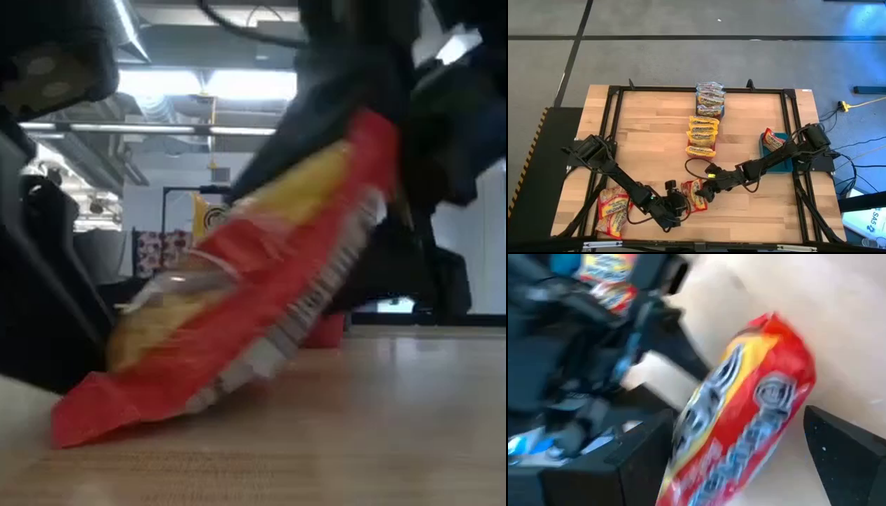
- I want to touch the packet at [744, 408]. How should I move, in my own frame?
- 1 millimetre to the right / 14 millimetres up / 15 millimetres back
